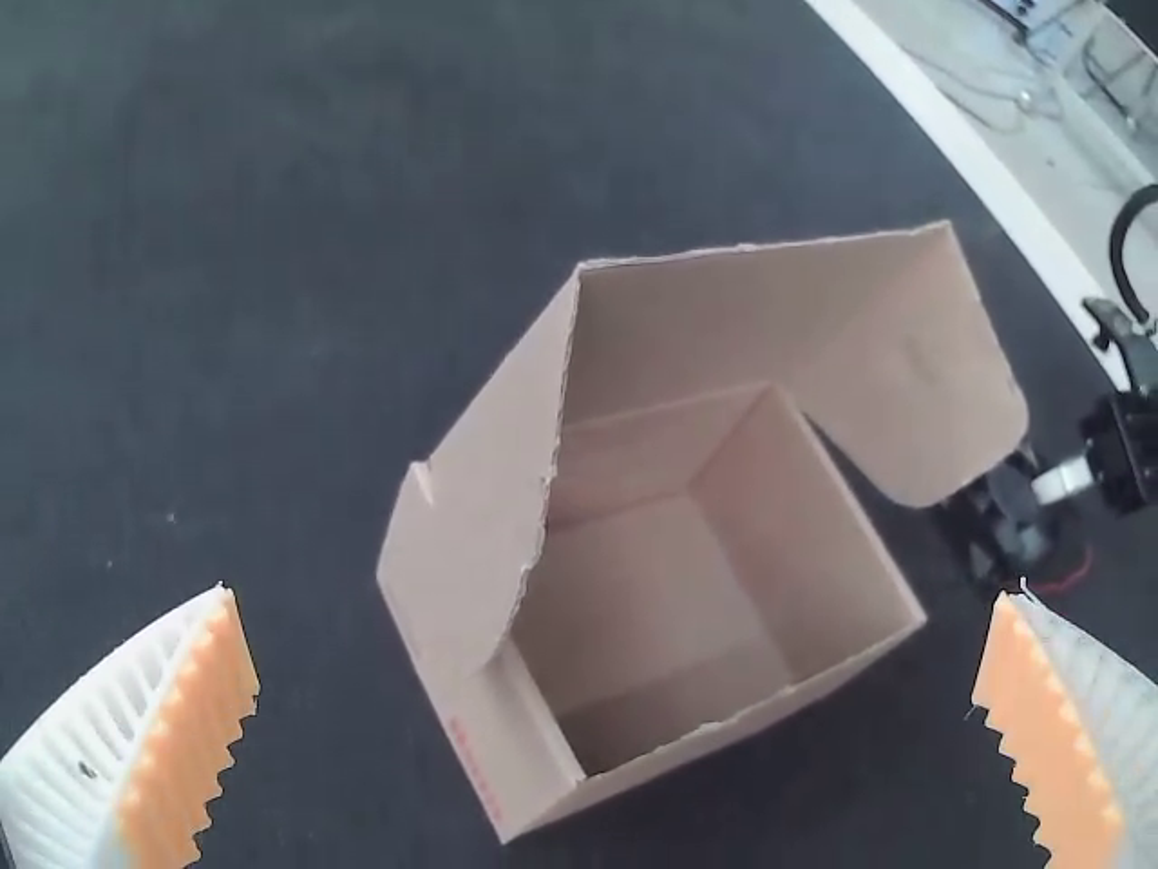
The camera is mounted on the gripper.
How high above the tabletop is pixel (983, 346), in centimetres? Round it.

19

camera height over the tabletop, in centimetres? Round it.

37

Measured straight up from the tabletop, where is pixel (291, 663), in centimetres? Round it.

0

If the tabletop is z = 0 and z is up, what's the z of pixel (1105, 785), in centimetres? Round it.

31

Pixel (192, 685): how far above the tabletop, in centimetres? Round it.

26

